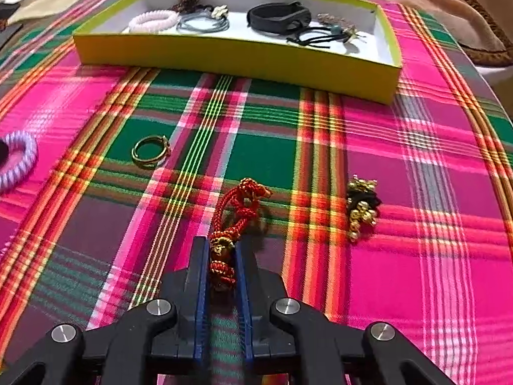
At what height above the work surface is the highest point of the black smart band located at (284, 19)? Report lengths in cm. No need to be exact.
~2 cm
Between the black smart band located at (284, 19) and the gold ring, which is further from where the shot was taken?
the black smart band
